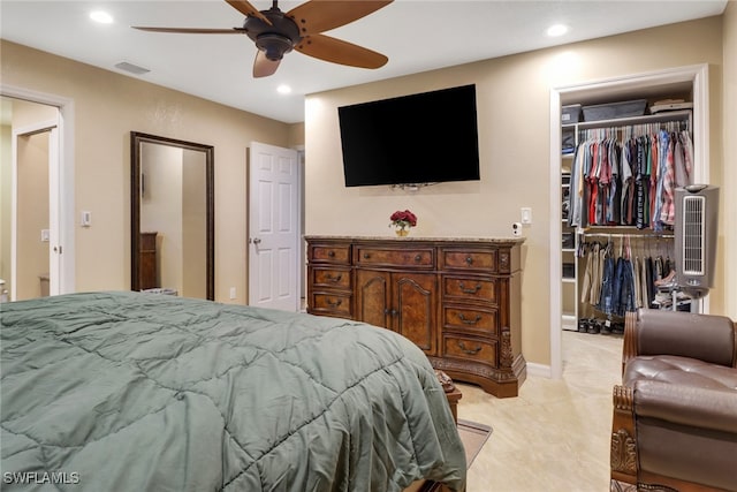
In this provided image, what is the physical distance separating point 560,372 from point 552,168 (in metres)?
1.52

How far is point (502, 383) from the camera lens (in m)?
2.75

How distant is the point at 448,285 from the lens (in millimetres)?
2963

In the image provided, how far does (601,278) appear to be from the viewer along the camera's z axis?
429 cm

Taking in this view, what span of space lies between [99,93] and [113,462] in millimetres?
3804

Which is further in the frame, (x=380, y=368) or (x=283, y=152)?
(x=283, y=152)

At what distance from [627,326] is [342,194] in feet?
8.52

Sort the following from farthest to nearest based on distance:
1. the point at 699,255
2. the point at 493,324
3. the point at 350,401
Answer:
1. the point at 493,324
2. the point at 699,255
3. the point at 350,401

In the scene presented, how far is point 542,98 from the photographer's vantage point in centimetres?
307

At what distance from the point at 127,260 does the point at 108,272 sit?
0.60 ft

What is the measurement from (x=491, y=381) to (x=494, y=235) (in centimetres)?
112

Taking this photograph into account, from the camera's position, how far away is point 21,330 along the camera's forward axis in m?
1.22

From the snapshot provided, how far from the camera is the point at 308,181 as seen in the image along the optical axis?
418 centimetres

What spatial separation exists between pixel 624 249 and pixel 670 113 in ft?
4.34

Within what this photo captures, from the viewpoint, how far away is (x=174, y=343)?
106 centimetres

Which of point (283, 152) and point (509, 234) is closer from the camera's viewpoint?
point (509, 234)

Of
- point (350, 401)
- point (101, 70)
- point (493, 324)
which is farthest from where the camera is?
point (101, 70)

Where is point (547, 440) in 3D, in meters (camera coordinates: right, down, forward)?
(0.95, 1.03, 2.18)

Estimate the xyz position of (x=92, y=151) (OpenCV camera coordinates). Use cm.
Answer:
(-229, -79, 343)

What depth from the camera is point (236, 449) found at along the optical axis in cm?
70

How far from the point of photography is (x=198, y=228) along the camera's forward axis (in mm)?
4301

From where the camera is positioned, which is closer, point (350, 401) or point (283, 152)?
point (350, 401)

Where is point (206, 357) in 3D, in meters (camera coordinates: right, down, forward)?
(-0.38, 0.26, 0.96)
